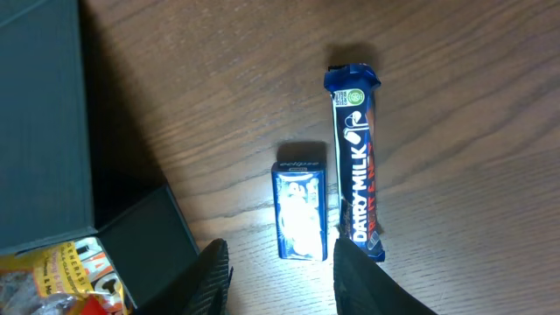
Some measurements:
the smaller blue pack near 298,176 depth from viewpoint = 20 cm
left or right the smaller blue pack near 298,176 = right
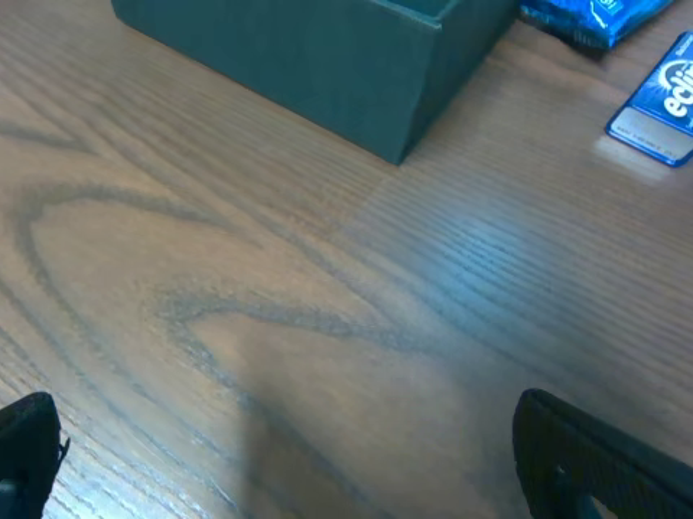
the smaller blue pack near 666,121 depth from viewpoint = 22 cm
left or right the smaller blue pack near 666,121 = right
